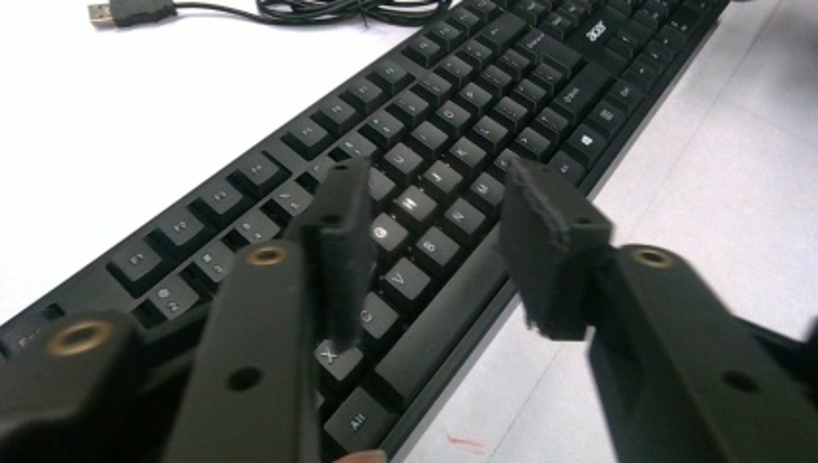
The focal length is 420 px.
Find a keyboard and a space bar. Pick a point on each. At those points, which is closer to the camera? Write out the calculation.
Keyboard: pixel (533, 80), depth ≈ 22.3 cm
Space bar: pixel (408, 367), depth ≈ 14.5 cm
Depths: 14.5 < 22.3
Closer to the camera: space bar
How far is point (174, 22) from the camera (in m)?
0.25
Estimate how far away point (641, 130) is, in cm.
23.6
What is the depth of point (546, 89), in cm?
22.1
